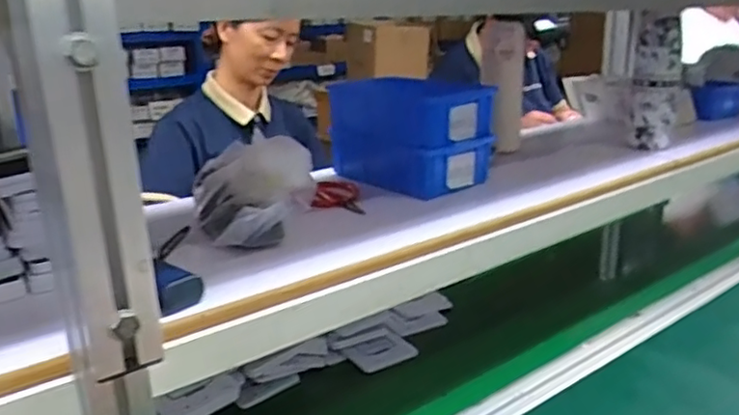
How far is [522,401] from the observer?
75.4 centimetres

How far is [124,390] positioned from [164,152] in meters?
0.91

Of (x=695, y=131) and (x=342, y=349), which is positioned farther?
(x=695, y=131)

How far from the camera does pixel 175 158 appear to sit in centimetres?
126.3

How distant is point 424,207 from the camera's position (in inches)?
30.22

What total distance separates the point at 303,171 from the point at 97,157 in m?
0.32

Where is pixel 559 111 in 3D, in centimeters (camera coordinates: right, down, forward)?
(52.4, -26.5, 173.2)

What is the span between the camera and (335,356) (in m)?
0.84

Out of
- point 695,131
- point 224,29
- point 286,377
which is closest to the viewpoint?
point 286,377

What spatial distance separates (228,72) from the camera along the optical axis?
1297 mm

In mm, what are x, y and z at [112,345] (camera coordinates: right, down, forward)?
(-147, 78, 357)

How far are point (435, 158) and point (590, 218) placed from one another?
0.613 ft

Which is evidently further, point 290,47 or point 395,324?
point 290,47

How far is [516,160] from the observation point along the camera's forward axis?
0.94 metres

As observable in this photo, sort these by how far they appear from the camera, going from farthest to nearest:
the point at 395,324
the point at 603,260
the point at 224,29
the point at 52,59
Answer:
the point at 603,260
the point at 224,29
the point at 395,324
the point at 52,59

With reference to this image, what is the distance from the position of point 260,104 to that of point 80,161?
1054mm

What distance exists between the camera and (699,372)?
774 mm

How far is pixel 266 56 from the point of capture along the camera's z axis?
4.195 ft

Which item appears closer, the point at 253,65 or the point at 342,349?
the point at 342,349

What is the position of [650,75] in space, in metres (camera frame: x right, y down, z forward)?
(0.411, -0.193, 0.917)

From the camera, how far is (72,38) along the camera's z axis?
0.31 metres

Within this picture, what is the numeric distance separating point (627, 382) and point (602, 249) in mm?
723

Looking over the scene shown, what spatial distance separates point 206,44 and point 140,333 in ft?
3.70
